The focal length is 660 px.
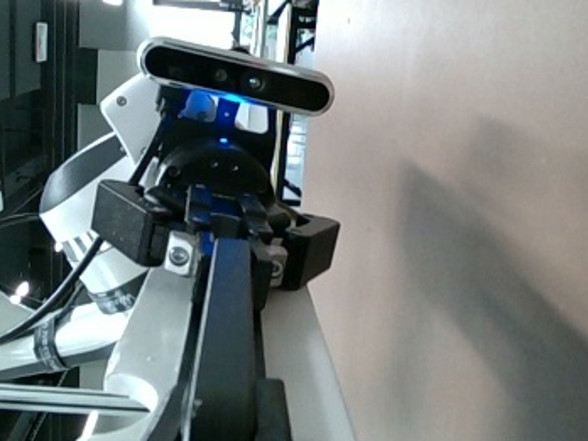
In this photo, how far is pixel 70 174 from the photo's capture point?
469 millimetres

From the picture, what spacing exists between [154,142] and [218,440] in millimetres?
245

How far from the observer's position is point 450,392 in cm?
46.0

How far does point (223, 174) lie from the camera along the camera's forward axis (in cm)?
33.6

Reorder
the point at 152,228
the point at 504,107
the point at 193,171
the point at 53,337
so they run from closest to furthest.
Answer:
the point at 152,228, the point at 193,171, the point at 504,107, the point at 53,337

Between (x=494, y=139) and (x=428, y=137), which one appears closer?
(x=494, y=139)

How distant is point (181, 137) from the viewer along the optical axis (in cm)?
35.5

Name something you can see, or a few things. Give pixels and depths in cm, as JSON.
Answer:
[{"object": "handle", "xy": [228, 313], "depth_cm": 18.1}]

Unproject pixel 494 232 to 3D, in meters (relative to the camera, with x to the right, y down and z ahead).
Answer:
(0.121, 0.007, 0.403)

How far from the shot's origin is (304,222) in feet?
1.075

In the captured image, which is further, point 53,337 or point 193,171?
point 53,337

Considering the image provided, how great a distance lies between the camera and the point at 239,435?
134 millimetres

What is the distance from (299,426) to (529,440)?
20.2 cm

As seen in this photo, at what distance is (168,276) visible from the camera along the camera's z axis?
286 millimetres

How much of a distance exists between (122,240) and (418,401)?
1.009ft

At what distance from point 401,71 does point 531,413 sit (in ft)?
1.260

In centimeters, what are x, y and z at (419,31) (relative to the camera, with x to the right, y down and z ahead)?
(11.4, -17.2, 58.6)

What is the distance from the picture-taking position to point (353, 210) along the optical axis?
2.719ft
